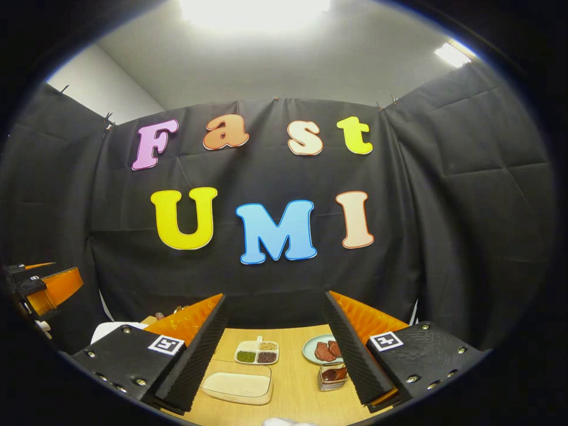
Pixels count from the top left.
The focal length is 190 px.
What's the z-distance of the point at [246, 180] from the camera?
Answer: 33.5 in
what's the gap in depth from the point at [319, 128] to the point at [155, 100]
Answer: 24.3 in
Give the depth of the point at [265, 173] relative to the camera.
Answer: 34.2 in
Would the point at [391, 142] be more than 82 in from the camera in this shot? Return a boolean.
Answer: False
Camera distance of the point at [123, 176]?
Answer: 29.8 in
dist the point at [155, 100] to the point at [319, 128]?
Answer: 86.7 in
